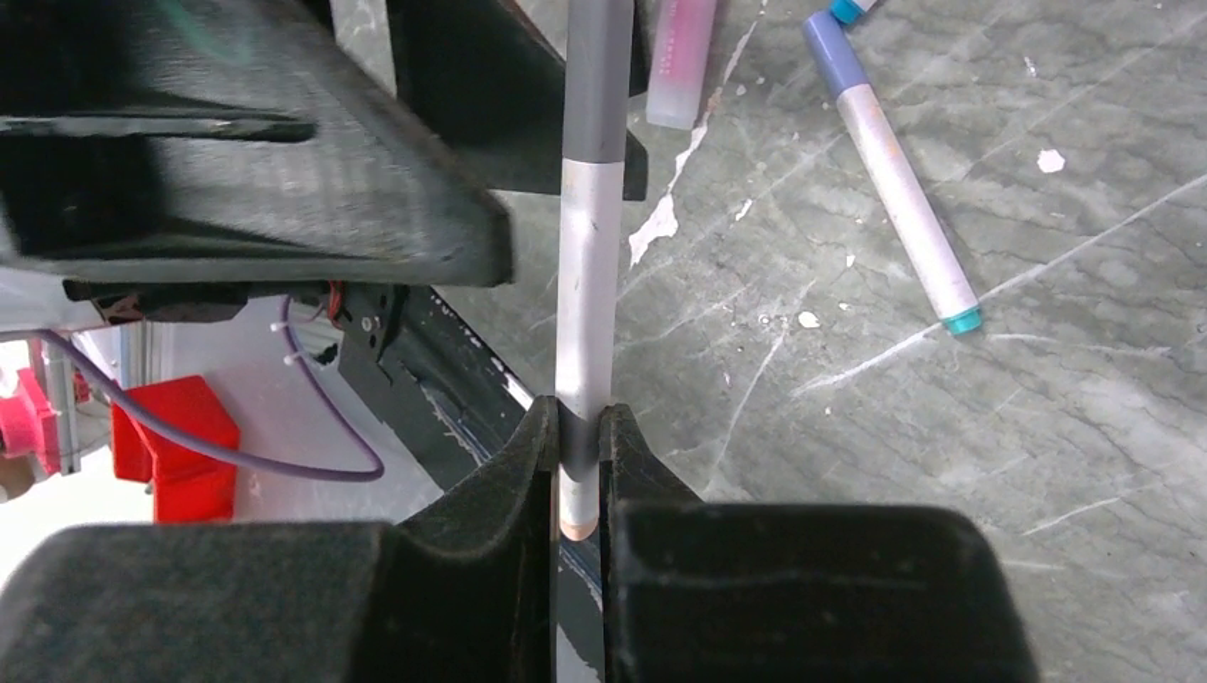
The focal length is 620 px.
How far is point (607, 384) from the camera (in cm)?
13.7
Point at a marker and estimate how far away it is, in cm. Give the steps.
Pixel: (592, 283)
Opposite edges: (559, 268), (617, 270)
Size in pixels = √((617 - 559)² + (270 - 268)²) = 58 px
True size ≈ 1.2 cm
Depth = focal length × true size / size in pixels = 620 × 1.2 / 58 = 12.8 cm
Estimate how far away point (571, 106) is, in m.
0.117
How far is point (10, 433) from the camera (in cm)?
109.0
